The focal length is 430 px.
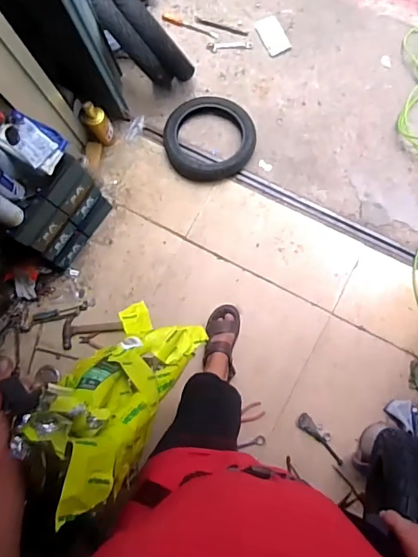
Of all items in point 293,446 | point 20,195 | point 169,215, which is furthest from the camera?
point 169,215

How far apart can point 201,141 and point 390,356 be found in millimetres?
1043

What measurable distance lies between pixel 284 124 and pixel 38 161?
99.9 centimetres

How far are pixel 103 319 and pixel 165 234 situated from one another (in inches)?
15.25

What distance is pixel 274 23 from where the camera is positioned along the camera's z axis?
5.980ft

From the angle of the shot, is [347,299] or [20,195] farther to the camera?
[347,299]

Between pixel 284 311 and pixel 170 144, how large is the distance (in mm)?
760

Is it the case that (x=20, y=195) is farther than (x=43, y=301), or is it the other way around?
(x=43, y=301)

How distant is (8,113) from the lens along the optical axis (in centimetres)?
119.1

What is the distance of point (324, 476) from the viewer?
141.5 cm

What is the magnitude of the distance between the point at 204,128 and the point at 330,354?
97.4 cm

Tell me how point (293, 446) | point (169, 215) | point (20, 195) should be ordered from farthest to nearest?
point (169, 215), point (293, 446), point (20, 195)

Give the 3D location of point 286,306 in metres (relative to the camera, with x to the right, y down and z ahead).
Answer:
(0.277, 0.102, 1.533)

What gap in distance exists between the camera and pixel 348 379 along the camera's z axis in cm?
147.9

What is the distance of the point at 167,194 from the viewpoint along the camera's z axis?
1.64 meters

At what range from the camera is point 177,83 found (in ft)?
5.75

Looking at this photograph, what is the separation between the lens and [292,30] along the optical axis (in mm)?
1812

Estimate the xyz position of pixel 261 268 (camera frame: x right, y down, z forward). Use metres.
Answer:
(0.192, -0.035, 1.552)

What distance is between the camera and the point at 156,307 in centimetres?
154.8

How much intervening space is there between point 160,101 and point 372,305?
1.15 metres

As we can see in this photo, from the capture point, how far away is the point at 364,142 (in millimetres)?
1670

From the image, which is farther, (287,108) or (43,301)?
(287,108)

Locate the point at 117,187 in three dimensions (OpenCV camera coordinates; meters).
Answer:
(-0.352, -0.352, 1.646)
